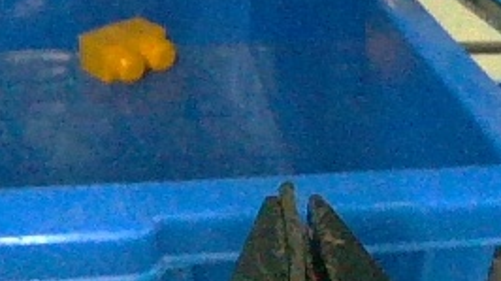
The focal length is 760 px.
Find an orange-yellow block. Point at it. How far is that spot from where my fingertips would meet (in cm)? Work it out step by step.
Where the fingertips would meet: pixel (290, 230), depth ≈ 10.0 cm
Orange-yellow block: pixel (123, 49), depth ≈ 60.9 cm
Forward = object depth − fingertip depth = 60.9 − 10.0 = 50.9 cm
Right of the fingertips ≈ -8.9 cm
Down from the fingertips ≈ -2.9 cm
Total distance = √(forward² + right² + down²) = √(50.9² + (-8.9)² + (-2.9)²) = 51.8 cm
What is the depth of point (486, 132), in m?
0.228
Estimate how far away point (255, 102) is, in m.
0.588
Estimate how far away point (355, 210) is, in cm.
19.4
